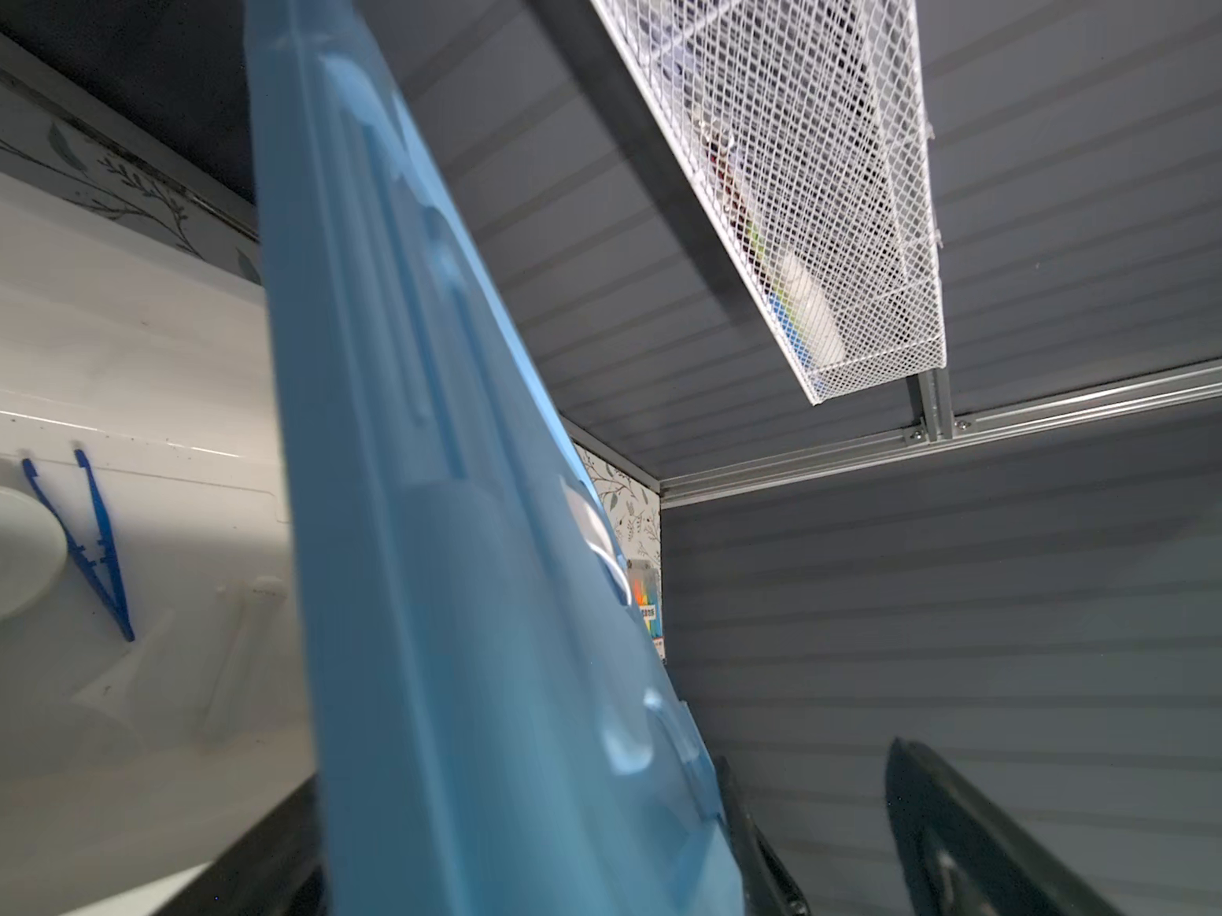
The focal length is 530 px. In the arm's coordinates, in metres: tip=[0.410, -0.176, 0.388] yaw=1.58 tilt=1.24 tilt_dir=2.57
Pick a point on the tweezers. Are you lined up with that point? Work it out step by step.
Tweezers: pixel (107, 568)
Going straight down, the gripper lands at: (7, 765)
Error right in the image: about 0.005 m
Error up in the image: about 0.095 m
Image right, in the arm's axes = (cos(yaw), sin(yaw)) = (cos(1.58), sin(1.58)) = (-0.009, 1.000)
Image up, in the arm's axes = (-sin(yaw), cos(yaw)) = (-1.000, -0.009)
Move = error right * image right + error up * image up = 0.005 * (-0.009, 1.000) + 0.095 * (-1.000, -0.009) = (-0.095, 0.004) m
New position = tip + move = (0.410, -0.176) + (-0.095, 0.004) = (0.315, -0.172) m
Distance to move = sqrt((-0.095)^2 + 0.004^2) = 0.095 m
Lined up (within 0.02 m)? 0.095 >= 0.02, so no
